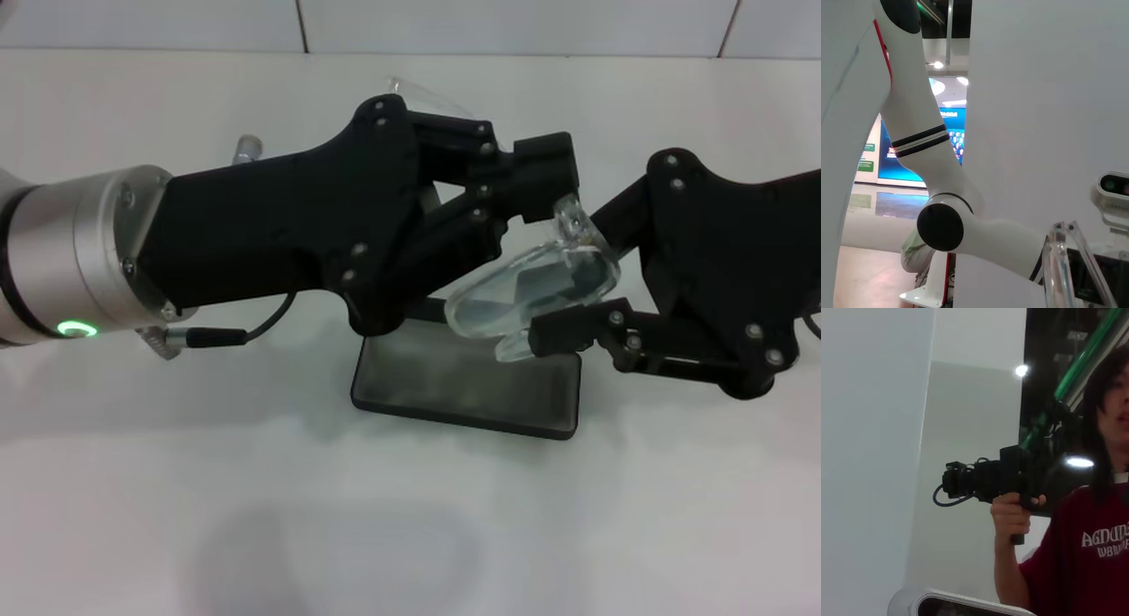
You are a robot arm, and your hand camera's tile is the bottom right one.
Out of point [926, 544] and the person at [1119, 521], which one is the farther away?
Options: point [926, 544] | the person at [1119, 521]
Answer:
point [926, 544]
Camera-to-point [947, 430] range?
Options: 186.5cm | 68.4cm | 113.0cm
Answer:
186.5cm
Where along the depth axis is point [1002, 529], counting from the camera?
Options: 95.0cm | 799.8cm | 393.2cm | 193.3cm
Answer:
95.0cm
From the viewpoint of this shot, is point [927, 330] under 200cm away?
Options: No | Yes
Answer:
Yes
